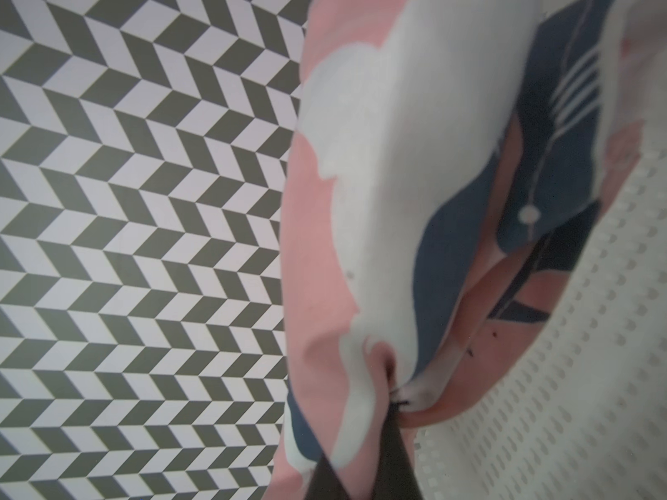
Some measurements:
- Please tell me whether the point at (167, 476) or the point at (252, 194) is farther from the camera.
- the point at (167, 476)
- Quick one: depth of the shorts at (379, 173) (centimetres)?
- 4.9 centimetres
- Is the separation between the point at (508, 403) and the camera under 40 centimetres? Write 1 for yes and 0 for no.
- 1
